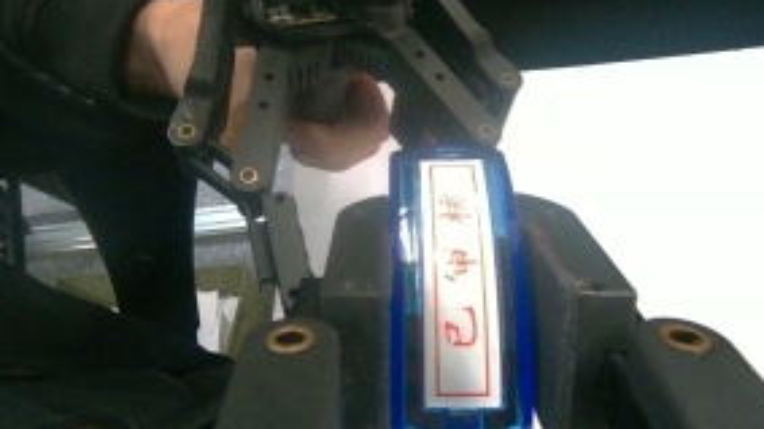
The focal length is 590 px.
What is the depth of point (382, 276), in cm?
7.9
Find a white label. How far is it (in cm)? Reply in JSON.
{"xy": [460, 284], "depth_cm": 8.7}
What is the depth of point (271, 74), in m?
0.182
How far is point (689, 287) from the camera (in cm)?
31.3
